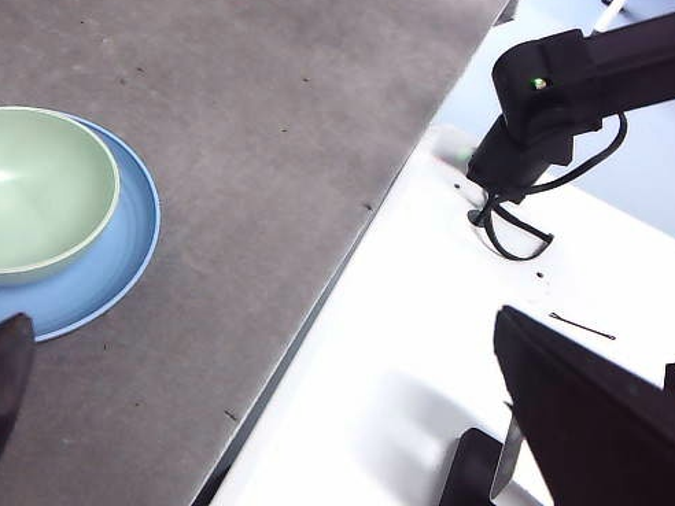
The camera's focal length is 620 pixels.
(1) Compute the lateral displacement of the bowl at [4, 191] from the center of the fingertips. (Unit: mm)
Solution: 197 millimeters to the left.
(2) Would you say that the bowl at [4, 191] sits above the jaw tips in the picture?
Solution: Yes.
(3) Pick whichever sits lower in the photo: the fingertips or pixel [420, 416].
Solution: Pixel [420, 416].
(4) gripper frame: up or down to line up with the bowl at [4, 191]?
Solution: Down.
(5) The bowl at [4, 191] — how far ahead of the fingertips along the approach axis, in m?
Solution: Approx. 0.330 meters.
